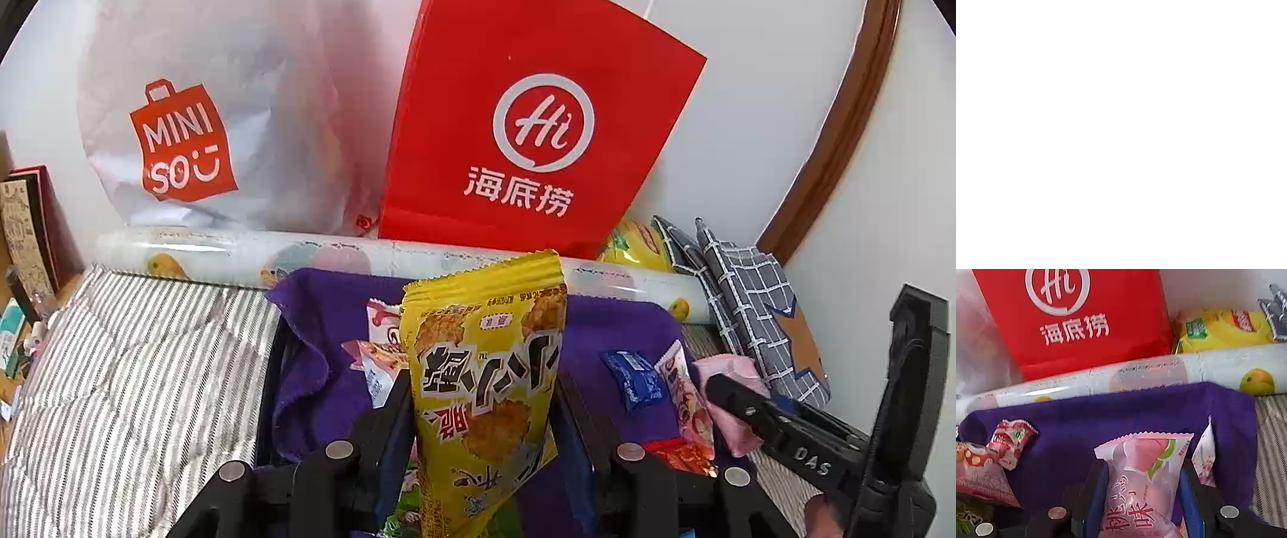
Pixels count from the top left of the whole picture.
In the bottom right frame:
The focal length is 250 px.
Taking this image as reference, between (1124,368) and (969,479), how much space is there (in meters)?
0.197

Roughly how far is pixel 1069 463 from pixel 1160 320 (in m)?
0.185

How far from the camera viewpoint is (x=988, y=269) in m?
0.245

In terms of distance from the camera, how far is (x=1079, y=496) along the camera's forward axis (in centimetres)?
8.9

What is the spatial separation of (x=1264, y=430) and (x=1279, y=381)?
5.8 cm

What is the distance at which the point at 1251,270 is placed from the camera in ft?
0.963

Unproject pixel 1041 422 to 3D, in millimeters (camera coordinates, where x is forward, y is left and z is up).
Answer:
(295, 99, -23)

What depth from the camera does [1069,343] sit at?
0.308 meters

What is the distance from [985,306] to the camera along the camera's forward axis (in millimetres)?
360

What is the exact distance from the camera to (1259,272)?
29.3 centimetres

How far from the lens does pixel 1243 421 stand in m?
0.201

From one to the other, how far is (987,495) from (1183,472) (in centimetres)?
18.5

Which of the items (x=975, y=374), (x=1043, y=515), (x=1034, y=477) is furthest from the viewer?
(x=975, y=374)

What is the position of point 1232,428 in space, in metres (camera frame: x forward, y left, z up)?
(0.191, -0.093, -0.022)

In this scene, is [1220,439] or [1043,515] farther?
[1220,439]

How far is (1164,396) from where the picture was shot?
24.7cm

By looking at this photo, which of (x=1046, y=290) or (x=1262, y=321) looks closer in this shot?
(x=1046, y=290)
